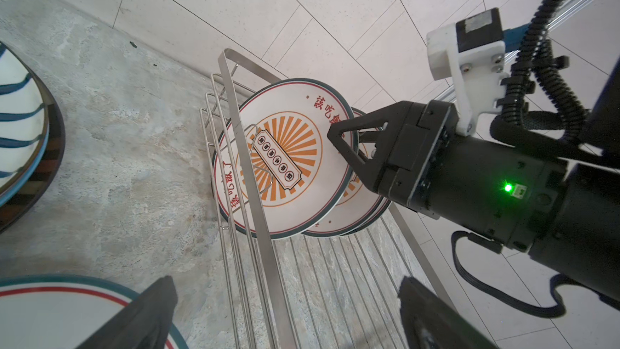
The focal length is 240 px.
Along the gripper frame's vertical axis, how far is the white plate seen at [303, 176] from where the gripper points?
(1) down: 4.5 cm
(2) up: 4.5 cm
(1) down: 4.5 cm
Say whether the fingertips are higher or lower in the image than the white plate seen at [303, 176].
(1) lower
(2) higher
(1) lower
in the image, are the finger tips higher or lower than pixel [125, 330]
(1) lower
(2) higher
(2) higher
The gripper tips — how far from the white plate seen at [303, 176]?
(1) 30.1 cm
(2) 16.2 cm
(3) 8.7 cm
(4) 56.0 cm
(2) 16.2 cm
